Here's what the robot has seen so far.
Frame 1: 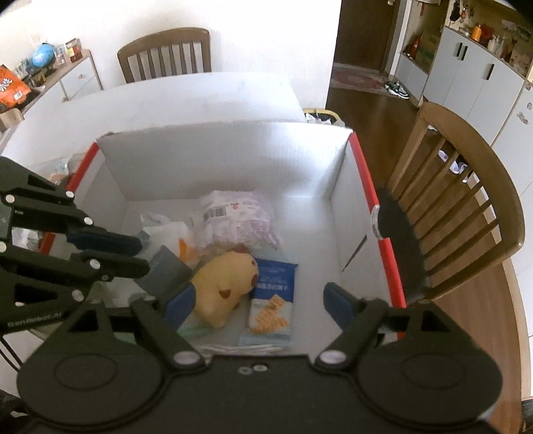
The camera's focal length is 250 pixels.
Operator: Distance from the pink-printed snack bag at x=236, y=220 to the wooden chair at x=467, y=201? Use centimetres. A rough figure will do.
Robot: 59 cm
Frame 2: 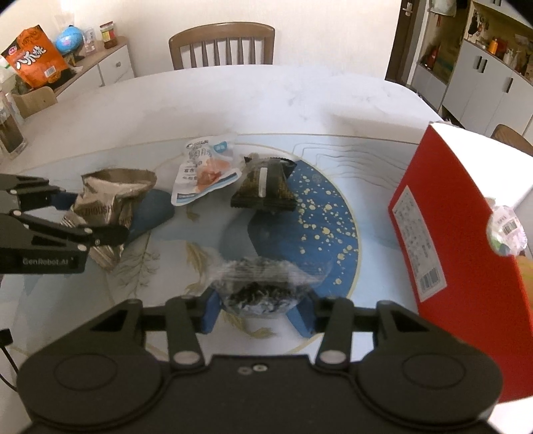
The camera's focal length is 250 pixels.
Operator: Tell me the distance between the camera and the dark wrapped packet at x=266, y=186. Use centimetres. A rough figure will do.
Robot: 21 cm
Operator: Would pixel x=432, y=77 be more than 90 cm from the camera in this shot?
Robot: Yes
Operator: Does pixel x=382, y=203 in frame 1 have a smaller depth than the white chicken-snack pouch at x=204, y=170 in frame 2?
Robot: No
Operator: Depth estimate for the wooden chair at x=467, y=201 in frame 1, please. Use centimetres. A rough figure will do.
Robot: 46 cm
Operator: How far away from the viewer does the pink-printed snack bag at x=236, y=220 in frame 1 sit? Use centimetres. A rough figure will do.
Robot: 23 cm
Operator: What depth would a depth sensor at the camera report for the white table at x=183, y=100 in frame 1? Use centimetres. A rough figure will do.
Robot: 45 cm
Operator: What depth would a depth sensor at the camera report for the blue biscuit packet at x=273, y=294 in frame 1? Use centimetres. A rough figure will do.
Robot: 23 cm
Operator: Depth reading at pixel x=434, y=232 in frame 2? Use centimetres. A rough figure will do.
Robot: 16 cm
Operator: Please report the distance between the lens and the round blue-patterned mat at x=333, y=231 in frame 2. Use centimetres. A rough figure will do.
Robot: 22 cm
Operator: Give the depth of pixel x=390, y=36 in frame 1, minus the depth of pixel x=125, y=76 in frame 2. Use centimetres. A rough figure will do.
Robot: 103 cm
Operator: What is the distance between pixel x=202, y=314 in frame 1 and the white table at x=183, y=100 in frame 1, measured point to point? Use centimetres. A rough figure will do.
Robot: 44 cm
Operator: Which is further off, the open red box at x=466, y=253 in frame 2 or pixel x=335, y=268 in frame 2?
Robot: Pixel x=335, y=268 in frame 2
